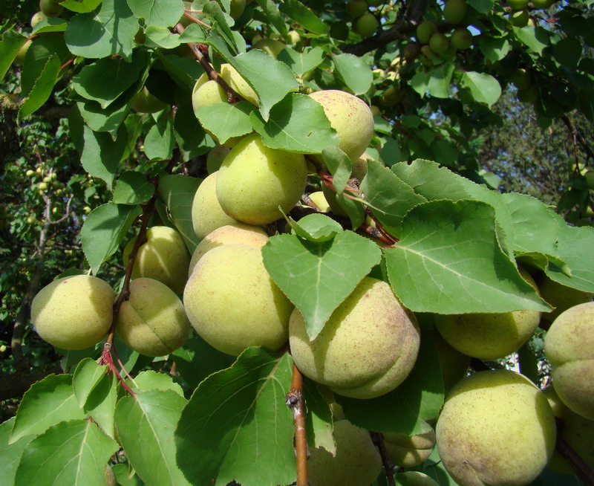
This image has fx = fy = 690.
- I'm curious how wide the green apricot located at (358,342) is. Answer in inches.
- 1.8in
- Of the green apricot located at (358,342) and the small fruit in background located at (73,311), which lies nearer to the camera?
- the green apricot
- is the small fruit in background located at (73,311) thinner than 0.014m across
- no
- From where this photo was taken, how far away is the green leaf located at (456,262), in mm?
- 251mm
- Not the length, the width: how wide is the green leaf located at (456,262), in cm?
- 5.8cm
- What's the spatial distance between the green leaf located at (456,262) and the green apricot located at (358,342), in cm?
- 4.6cm
